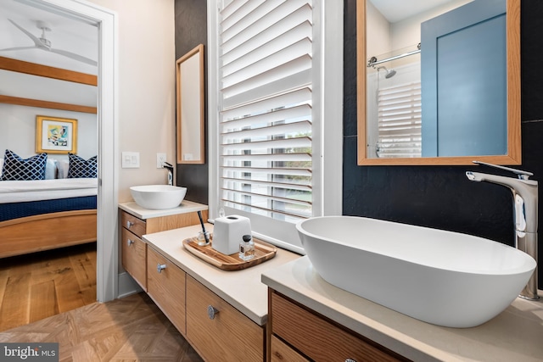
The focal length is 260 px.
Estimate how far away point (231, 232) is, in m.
1.22
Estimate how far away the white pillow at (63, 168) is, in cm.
444.9
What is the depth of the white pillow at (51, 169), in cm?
436.3
